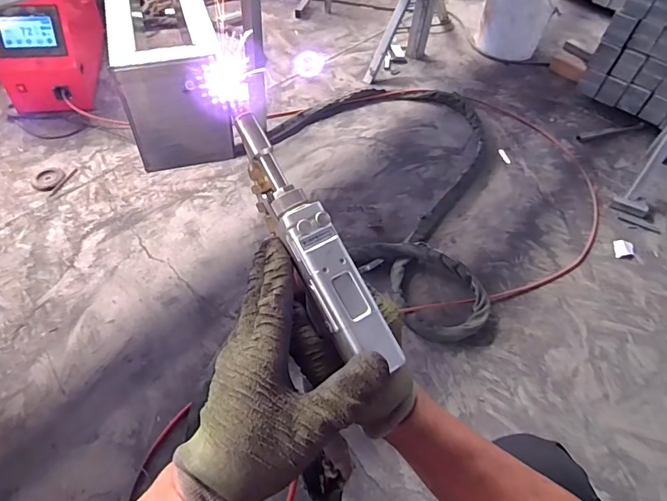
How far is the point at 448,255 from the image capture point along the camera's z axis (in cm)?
131.3

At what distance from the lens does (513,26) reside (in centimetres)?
191.8

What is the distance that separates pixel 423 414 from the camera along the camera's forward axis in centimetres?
38.5

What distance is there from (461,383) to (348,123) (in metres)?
1.018

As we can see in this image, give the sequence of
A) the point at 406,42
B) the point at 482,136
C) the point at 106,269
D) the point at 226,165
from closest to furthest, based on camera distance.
the point at 106,269 → the point at 226,165 → the point at 482,136 → the point at 406,42

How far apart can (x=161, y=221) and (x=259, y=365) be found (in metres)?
1.111

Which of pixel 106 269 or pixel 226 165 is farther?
pixel 226 165

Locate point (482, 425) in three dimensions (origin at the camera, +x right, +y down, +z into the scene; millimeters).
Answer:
(336, 396, 1023)

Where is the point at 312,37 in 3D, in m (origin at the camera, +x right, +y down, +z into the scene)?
(-0.098, -0.967, 2.020)

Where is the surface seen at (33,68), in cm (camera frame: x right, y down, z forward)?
(-99.3, -60.3, 143.5)

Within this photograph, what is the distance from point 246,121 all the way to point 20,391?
3.265 feet

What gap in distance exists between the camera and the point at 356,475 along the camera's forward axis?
918 millimetres

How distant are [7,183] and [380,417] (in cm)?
147.1

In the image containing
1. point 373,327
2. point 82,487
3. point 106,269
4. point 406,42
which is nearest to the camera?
point 373,327

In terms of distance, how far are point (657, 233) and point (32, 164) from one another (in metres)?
1.987

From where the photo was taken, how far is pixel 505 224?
4.622ft

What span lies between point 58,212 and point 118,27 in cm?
113.3

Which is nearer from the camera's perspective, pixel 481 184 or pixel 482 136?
pixel 481 184

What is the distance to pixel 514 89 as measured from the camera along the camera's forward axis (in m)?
1.917

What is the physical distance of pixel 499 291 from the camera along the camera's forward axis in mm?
1260

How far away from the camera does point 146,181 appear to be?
1.385 metres

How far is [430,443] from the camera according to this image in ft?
1.224

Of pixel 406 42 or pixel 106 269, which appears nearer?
pixel 106 269
